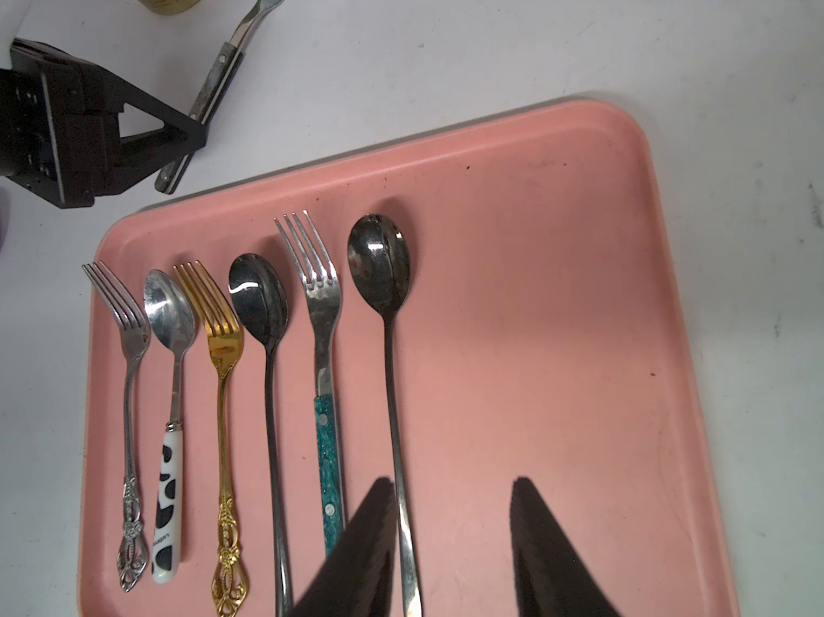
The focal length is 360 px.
### Give the along-axis distance from the fingertip plane to the pink tray seen at (x=544, y=371).
94 millimeters

### In this picture, the silver fork seen at (x=134, y=332) is left of the gripper or right?
left

### In the left-right direction, how far is the pink tray seen at (x=544, y=371) from the fingers?
49 millimeters to the right

### tcp to the silver fork seen at (x=134, y=332) along the approach axis, how far
159 millimeters

